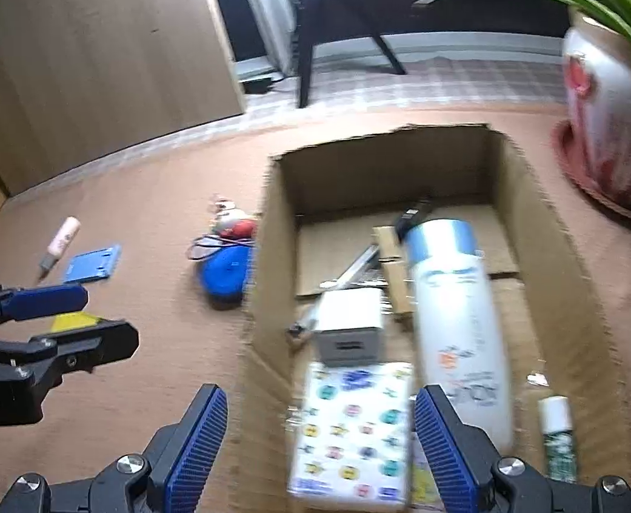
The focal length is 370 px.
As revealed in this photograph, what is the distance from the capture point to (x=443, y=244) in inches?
8.55

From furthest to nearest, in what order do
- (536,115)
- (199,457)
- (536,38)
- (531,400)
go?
1. (536,38)
2. (536,115)
3. (531,400)
4. (199,457)

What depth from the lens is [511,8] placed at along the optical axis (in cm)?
42.1

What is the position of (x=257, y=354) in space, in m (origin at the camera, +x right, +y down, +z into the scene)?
(-0.029, 0.049, 0.182)

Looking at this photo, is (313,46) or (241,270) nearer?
(241,270)

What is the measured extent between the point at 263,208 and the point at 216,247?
0.066 metres

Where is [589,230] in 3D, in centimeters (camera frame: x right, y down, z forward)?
(21.4, -2.7, 23.7)

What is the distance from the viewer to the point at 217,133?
1.473 ft

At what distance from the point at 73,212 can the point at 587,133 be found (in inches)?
22.90

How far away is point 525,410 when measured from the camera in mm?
172

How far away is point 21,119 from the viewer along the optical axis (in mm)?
474

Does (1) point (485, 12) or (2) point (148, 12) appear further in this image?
(1) point (485, 12)

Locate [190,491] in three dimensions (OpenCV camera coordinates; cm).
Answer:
(-3.0, 5.5, 7.2)

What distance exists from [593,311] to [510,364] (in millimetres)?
65

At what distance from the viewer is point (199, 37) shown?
15.62 inches

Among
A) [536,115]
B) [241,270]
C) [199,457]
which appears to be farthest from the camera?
[536,115]

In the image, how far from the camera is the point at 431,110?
0.373 metres

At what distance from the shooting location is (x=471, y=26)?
18.15 inches

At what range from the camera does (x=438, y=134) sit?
0.813 ft

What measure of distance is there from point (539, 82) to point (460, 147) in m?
0.278

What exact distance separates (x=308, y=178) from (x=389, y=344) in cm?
13.6

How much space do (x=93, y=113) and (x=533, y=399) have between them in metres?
0.627

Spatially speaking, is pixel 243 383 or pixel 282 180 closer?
pixel 243 383
